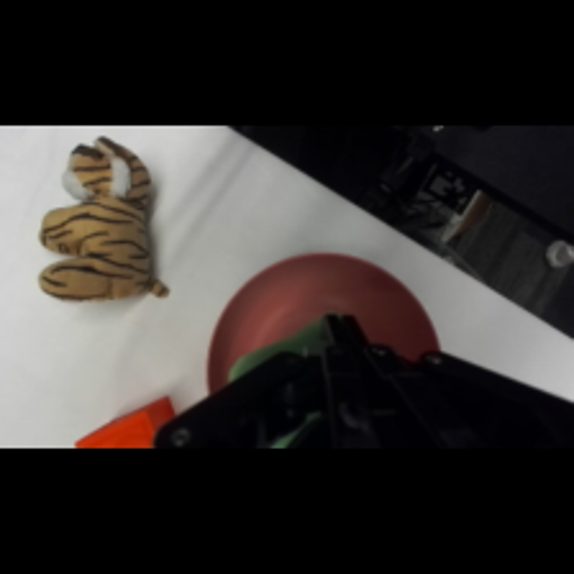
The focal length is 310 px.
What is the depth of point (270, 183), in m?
0.299
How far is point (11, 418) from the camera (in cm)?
26.8
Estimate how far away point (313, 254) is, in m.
0.233
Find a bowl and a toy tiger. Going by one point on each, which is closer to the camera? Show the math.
Bowl: pixel (321, 301), depth ≈ 27.6 cm
Toy tiger: pixel (101, 224), depth ≈ 23.3 cm
Depths: 23.3 < 27.6
Closer to the camera: toy tiger
